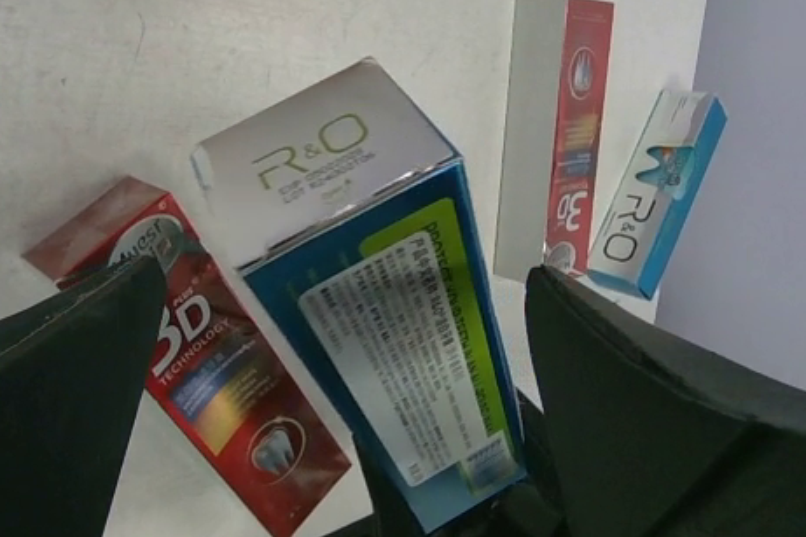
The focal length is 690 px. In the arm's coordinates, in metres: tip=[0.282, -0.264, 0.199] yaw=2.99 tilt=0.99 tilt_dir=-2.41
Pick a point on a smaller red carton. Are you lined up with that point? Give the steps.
Smaller red carton: pixel (219, 378)
Spot straight below the gripper: (342, 277)
Offset right in the image ≈ 0.054 m (as if seen from straight overhead; perspective puts the point's pixel left of the landing spot)
Offset up in the image ≈ -0.092 m
Image right, in the arm's axes = (cos(yaw), sin(yaw)) = (cos(2.99), sin(2.99)) = (-0.989, 0.151)
Image up, in the arm's axes = (-sin(yaw), cos(yaw)) = (-0.151, -0.989)
Move = offset right × image right + offset up × image up = 0.054 × (-0.989, 0.151) + (-0.092) × (-0.151, -0.989) = (-0.040, 0.099) m
Target = tip + move = (0.282, -0.264) + (-0.040, 0.099) = (0.242, -0.165) m
Distance to move = √((-0.040)² + 0.099²) = 0.107 m
Lined up (within 0.02 m)? 0.107 ≥ 0.02, so no
